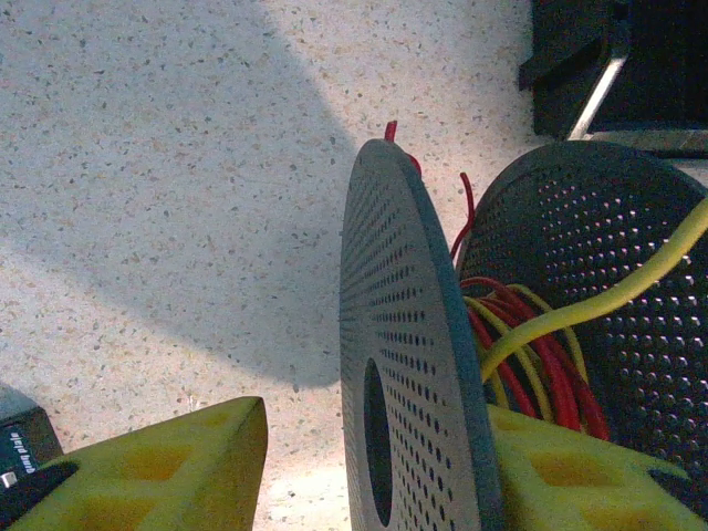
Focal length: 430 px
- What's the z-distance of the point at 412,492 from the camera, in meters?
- That's 0.094 m.
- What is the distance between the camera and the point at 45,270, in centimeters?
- The camera is 22.5 cm from the point at 45,270.
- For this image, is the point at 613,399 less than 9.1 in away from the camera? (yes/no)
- yes
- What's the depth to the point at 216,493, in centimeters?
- The point at 216,493 sits about 6.5 cm away.
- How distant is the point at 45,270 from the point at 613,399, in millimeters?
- My estimate is 261 mm.
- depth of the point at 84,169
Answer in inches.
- Somewhere near 8.9 in.
